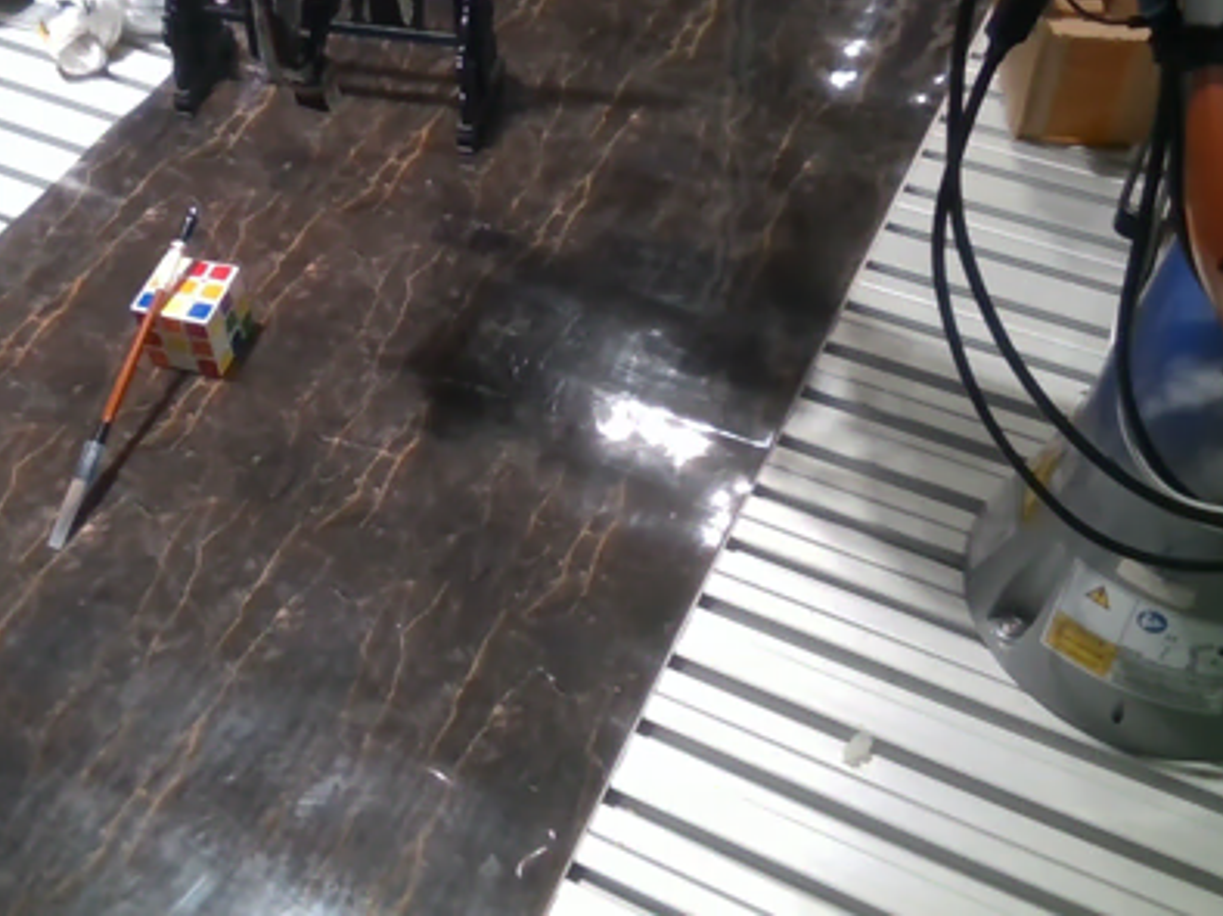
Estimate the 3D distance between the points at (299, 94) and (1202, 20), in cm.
47.3
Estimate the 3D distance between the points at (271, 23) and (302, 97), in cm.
6.4
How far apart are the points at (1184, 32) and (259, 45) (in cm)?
45.5
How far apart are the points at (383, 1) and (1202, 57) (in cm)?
49.3
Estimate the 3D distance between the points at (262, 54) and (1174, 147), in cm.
45.3
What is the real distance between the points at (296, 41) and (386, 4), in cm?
11.5
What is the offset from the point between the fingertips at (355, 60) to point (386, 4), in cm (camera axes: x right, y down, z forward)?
1.6, -3.7, 1.7
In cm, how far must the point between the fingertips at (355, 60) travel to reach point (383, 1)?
4.4
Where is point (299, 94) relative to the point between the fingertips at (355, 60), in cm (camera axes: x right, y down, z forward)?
-2.6, 2.7, -3.9
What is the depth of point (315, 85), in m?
0.79
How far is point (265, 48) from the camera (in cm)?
75.3
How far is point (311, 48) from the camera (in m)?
0.76
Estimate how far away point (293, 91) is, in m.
0.79
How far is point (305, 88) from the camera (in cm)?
78.4
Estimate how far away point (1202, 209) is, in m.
0.51
